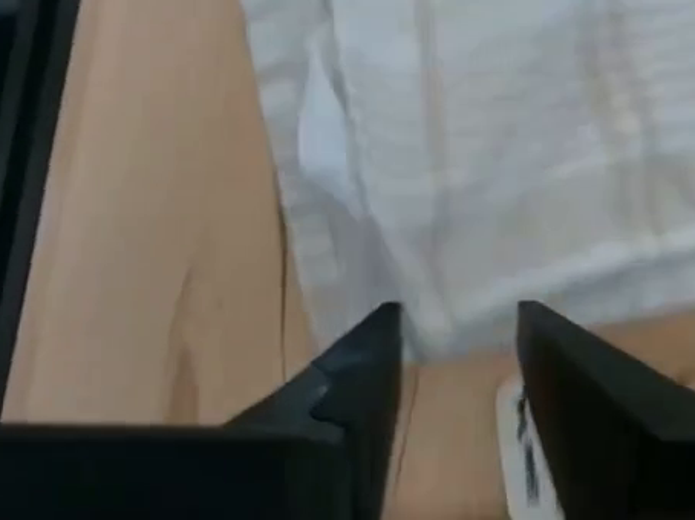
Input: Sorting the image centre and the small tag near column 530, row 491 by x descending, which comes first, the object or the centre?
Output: the object
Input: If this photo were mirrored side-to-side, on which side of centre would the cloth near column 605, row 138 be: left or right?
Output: left
